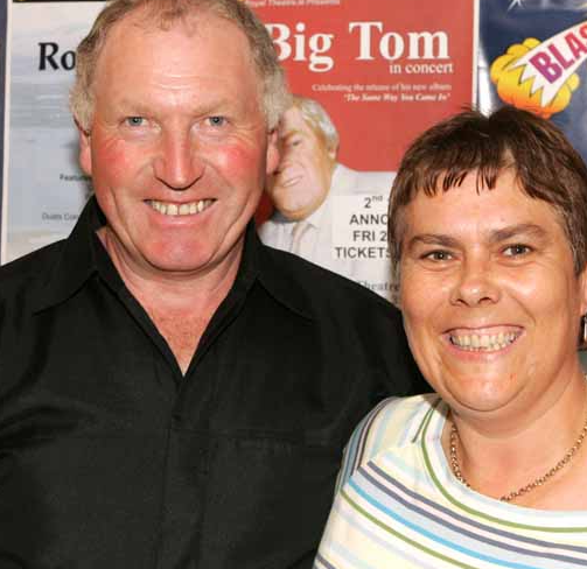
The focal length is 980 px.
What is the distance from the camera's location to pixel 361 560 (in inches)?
63.9

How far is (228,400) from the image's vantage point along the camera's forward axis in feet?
6.24

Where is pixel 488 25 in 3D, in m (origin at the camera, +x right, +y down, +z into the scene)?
(0.50, -0.66, 2.49)

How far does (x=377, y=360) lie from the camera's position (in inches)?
80.9

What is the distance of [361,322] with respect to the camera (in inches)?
82.9

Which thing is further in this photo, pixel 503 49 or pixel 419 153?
pixel 503 49

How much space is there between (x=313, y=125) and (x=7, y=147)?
86 centimetres

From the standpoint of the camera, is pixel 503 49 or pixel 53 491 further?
pixel 503 49

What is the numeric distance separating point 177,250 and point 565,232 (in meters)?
0.74

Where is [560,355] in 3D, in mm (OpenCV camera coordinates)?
(415, 110, 1521)

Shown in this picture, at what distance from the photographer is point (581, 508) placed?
1455mm

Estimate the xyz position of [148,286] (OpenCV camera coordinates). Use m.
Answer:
(-0.29, 0.00, 1.99)

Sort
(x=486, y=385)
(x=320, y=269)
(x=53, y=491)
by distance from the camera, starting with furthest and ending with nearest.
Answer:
(x=320, y=269) → (x=53, y=491) → (x=486, y=385)

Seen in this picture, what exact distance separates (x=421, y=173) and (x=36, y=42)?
1.54 m

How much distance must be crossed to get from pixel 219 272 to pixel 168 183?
0.84 feet

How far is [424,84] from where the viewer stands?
255cm

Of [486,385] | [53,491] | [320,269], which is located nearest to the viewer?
[486,385]

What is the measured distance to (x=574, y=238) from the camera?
4.95ft

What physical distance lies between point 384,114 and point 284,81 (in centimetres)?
62

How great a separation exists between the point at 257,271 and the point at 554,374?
2.36 ft

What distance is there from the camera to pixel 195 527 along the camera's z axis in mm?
1808

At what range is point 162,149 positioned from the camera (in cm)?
183

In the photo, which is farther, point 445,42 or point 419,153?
point 445,42
